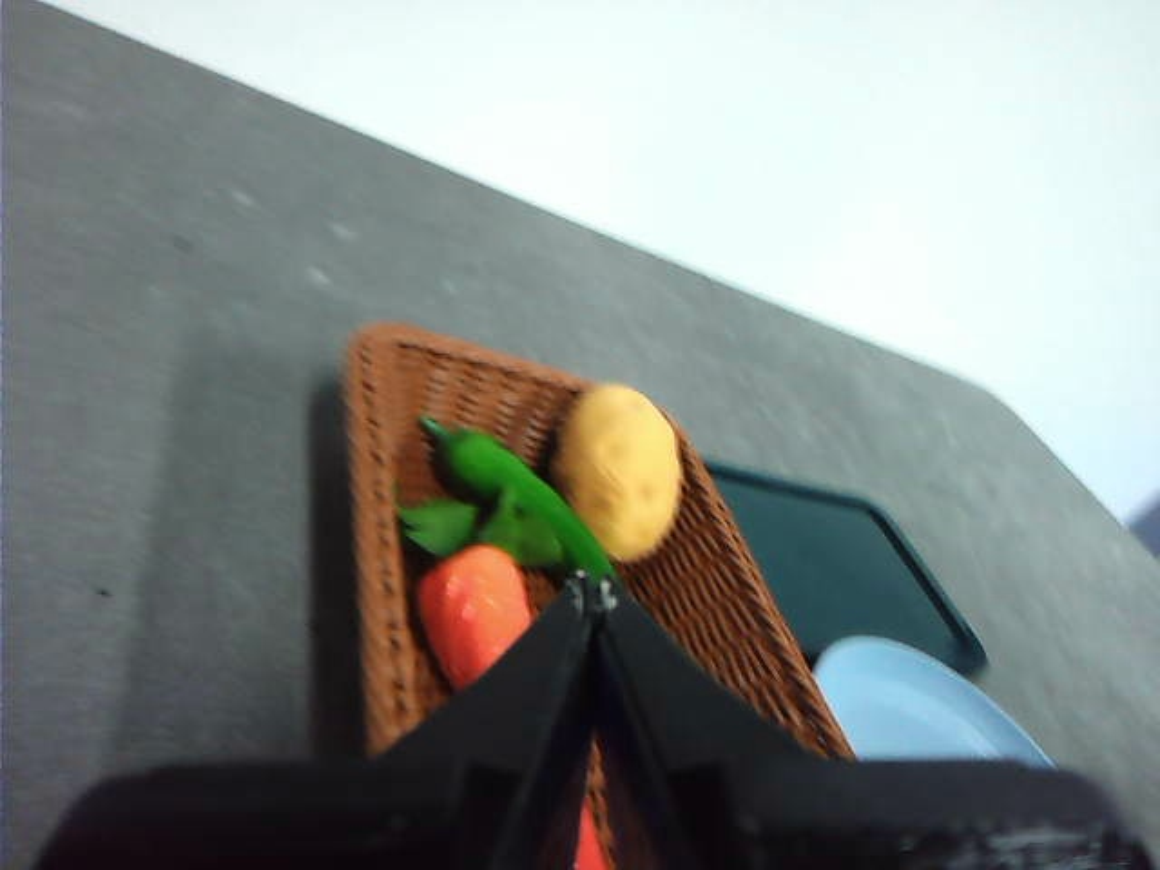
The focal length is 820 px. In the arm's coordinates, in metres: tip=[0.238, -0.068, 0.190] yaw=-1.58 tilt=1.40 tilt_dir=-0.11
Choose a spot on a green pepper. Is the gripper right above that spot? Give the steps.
Green pepper: pixel (473, 457)
Spot straight below the gripper: below the picture
Offset right in the picture ≈ 0.009 m
Offset up in the picture ≈ 0.235 m
Picture right, in the arm's axes = (cos(yaw), sin(yaw)) = (cos(-1.58), sin(-1.58)) = (-0.009, -1.000)
Picture up, in the arm's axes = (-sin(yaw), cos(yaw)) = (1.000, -0.009)
Move = offset right × picture right + offset up × picture up = 0.009 × (-0.009, -1.000) + 0.235 × (1.000, -0.009) = (0.235, -0.011) m
Target = tip + move = (0.238, -0.068) + (0.235, -0.011) = (0.473, -0.079) m
Distance to move = √(0.235² + (-0.011)²) = 0.235 m
Lined up (within 0.02 m)? 0.235 ≥ 0.02, so no
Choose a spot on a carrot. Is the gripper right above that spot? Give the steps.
Carrot: pixel (473, 599)
Spot straight below the gripper: below the picture
Offset right in the picture ≈ 0.020 m
Offset up in the picture ≈ 0.141 m
Picture right, in the arm's axes = (cos(yaw), sin(yaw)) = (cos(-1.58), sin(-1.58)) = (-0.009, -1.000)
Picture up, in the arm's axes = (-sin(yaw), cos(yaw)) = (1.000, -0.009)
Move = offset right × picture right + offset up × picture up = 0.020 × (-0.009, -1.000) + 0.141 × (1.000, -0.009) = (0.141, -0.021) m
Target = tip + move = (0.238, -0.068) + (0.141, -0.021) = (0.379, -0.089) m
Distance to move = √(0.141² + (-0.021)²) = 0.143 m
Lined up (within 0.02 m)? 0.143 ≥ 0.02, so no
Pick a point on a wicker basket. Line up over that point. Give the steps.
Wicker basket: pixel (702, 588)
Spot straight below the gripper: below the picture
Offset right in the picture ≈ 0.133 m
Offset up in the picture ≈ 0.211 m
Picture right, in the arm's axes = (cos(yaw), sin(yaw)) = (cos(-1.58), sin(-1.58)) = (-0.009, -1.000)
Picture up, in the arm's axes = (-sin(yaw), cos(yaw)) = (1.000, -0.009)
Move = offset right × picture right + offset up × picture up = 0.133 × (-0.009, -1.000) + 0.211 × (1.000, -0.009) = (0.210, -0.135) m
Target = tip + move = (0.238, -0.068) + (0.210, -0.135) = (0.448, -0.203) m
Distance to move = √(0.210² + (-0.135)²) = 0.250 m
Lined up to begin with (within 0.02 m)? 0.250 ≥ 0.02, so no
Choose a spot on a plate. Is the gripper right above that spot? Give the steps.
Plate: pixel (899, 705)
Spot straight below the gripper: below the picture
Offset right in the picture ≈ 0.292 m
Offset up in the picture ≈ 0.232 m
Picture right, in the arm's axes = (cos(yaw), sin(yaw)) = (cos(-1.58), sin(-1.58)) = (-0.009, -1.000)
Picture up, in the arm's axes = (-sin(yaw), cos(yaw)) = (1.000, -0.009)
Move = offset right × picture right + offset up × picture up = 0.292 × (-0.009, -1.000) + 0.232 × (1.000, -0.009) = (0.229, -0.294) m
Target = tip + move = (0.238, -0.068) + (0.229, -0.294) = (0.467, -0.362) m
Distance to move = √(0.229² + (-0.294)²) = 0.373 m
Lined up (within 0.02 m)? 0.373 ≥ 0.02, so no
